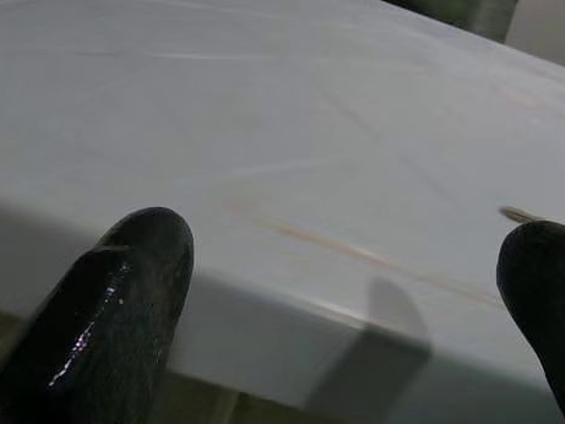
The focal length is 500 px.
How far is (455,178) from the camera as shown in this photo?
0.240 m

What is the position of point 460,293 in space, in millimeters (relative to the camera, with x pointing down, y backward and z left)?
(27, -161, -59)

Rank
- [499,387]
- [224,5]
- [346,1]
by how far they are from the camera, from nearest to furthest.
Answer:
[499,387] → [224,5] → [346,1]

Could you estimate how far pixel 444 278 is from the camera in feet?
0.543

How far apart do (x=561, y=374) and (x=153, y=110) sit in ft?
0.575

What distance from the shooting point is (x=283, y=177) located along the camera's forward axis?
0.192 meters

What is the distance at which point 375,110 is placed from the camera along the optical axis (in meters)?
0.292

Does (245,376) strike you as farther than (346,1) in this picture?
No

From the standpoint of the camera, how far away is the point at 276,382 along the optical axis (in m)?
0.149

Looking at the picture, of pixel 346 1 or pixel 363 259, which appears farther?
pixel 346 1

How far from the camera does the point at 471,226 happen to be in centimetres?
20.3

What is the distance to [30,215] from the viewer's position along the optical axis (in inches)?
5.46

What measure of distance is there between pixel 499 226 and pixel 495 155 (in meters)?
0.094

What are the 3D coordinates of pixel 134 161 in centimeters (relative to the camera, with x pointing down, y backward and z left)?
(-1.7, -17.1, 5.0)

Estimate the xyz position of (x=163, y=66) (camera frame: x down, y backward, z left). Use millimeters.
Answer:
(-73, -250, 60)

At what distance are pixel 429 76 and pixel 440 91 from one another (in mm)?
31

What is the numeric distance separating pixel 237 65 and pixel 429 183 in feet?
0.434

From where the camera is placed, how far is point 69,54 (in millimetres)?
232

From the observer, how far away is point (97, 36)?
0.861ft

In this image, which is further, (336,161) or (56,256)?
(336,161)

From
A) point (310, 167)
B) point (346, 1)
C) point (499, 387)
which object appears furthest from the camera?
point (346, 1)

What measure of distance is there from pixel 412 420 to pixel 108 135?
13.9cm

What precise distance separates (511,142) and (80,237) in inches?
11.08
